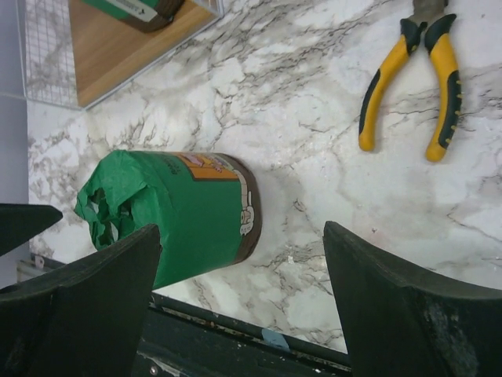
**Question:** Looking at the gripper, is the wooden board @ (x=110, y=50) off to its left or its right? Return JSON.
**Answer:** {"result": "left"}

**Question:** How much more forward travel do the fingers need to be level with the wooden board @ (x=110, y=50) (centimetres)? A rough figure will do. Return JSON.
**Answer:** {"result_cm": 34}

